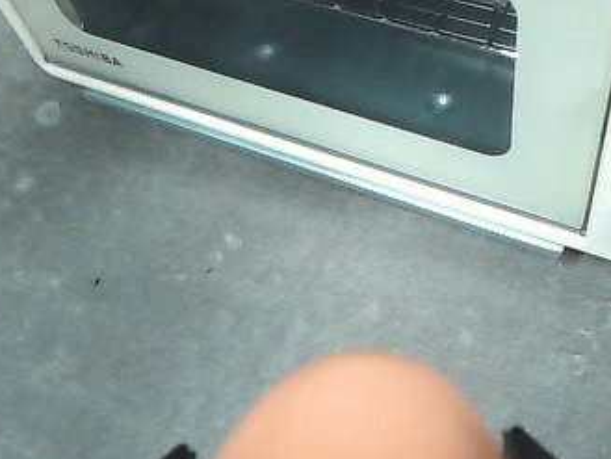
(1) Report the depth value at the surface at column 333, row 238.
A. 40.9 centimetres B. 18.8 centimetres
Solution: A. 40.9 centimetres
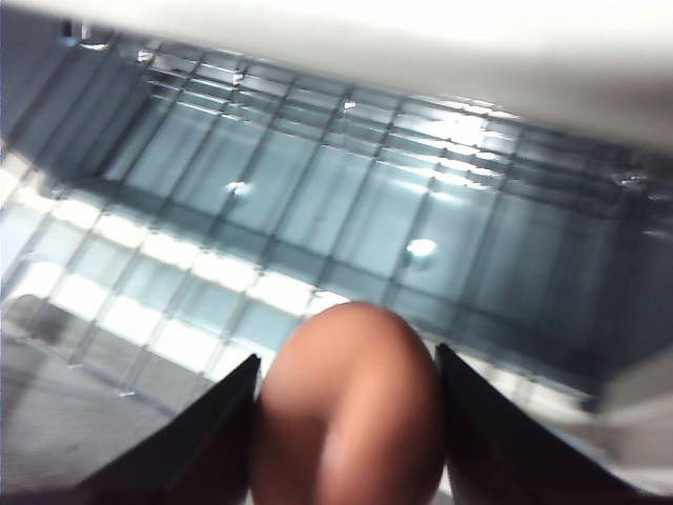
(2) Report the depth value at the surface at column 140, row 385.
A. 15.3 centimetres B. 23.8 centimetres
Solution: B. 23.8 centimetres
